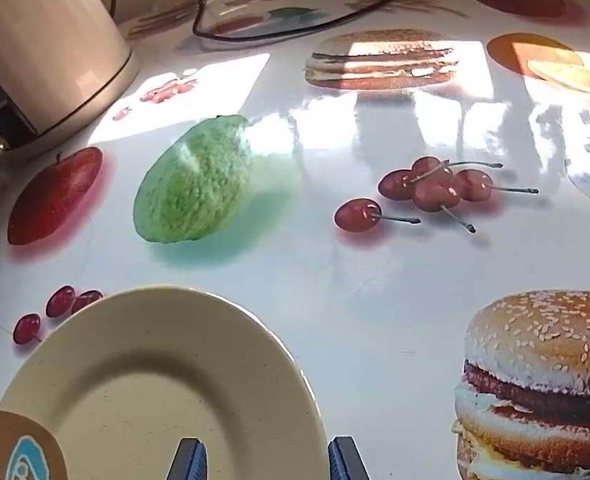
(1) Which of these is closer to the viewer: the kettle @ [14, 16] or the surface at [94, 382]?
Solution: surface at [94, 382]
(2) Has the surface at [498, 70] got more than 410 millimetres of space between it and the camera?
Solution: no
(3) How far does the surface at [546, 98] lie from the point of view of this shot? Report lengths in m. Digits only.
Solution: 0.203
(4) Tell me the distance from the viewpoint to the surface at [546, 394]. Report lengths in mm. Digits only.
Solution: 120
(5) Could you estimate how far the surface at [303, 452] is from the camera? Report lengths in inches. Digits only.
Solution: 4.4
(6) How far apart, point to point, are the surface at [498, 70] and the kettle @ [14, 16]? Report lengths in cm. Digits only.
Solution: 30.9
